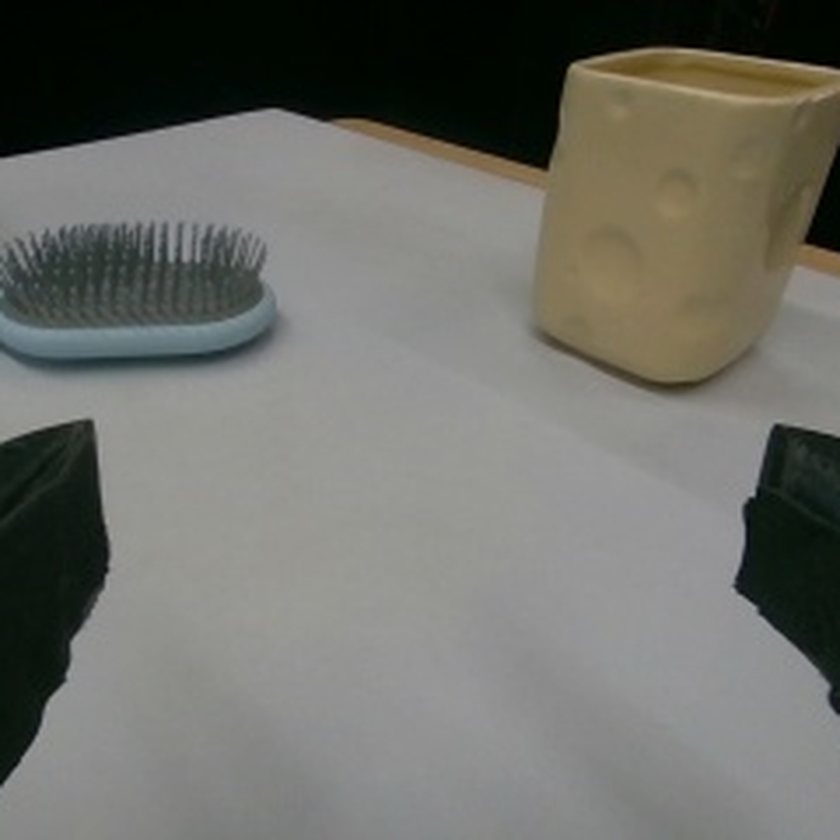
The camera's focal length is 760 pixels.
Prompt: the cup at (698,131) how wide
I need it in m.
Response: 0.101 meters

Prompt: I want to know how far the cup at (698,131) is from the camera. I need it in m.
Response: 0.247 meters

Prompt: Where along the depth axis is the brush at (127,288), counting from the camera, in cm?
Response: 30.1 centimeters

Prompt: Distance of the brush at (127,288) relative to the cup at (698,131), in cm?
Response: 21.3 centimeters

